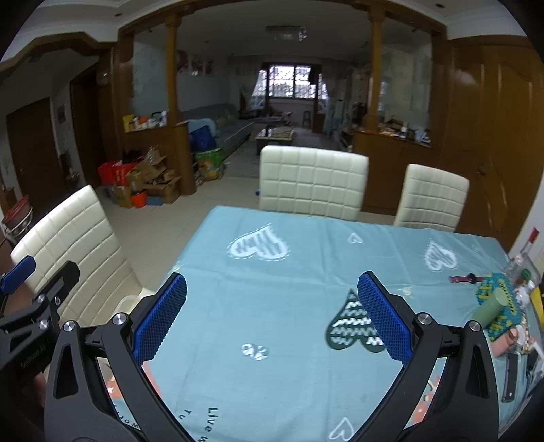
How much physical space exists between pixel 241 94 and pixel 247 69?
739mm

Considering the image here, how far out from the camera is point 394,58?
1577mm

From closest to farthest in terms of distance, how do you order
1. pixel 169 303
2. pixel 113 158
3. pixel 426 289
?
pixel 169 303
pixel 426 289
pixel 113 158

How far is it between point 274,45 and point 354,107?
2358 millimetres

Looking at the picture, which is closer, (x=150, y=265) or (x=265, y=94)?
(x=150, y=265)

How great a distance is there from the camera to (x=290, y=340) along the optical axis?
1.174 ft

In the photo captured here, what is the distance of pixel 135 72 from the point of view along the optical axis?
69.27 inches

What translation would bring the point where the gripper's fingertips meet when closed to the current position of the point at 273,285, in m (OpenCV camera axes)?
(0.004, 0.121, 0.344)

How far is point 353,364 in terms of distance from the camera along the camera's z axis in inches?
11.99

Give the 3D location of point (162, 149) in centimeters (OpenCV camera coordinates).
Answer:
(-125.0, -78.5, 208.9)

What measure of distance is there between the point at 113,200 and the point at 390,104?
3.709 m

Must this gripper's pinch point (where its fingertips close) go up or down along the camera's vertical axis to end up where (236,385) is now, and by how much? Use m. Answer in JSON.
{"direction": "down", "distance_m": 0.255}

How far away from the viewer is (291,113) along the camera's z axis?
16.828 feet

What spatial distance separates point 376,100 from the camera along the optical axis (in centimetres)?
159.0

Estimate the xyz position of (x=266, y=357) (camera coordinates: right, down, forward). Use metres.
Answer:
(-0.010, 0.259, 0.327)

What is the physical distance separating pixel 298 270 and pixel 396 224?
1.893ft

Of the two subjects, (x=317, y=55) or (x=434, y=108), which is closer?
(x=434, y=108)

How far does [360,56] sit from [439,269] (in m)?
5.113

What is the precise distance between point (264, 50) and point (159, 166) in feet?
13.723

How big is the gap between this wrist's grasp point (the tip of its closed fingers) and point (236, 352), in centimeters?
30.5

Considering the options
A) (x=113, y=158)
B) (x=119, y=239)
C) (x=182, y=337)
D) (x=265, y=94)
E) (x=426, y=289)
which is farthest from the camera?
(x=265, y=94)

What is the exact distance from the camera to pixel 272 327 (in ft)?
1.251

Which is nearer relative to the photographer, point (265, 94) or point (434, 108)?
point (434, 108)

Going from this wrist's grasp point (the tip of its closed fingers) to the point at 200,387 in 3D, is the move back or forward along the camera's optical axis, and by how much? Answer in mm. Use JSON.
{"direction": "forward", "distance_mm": 134}

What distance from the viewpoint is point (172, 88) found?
1751 mm

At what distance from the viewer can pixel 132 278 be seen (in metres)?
0.696

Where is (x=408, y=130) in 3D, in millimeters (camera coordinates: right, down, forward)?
(1441, -925, 1725)
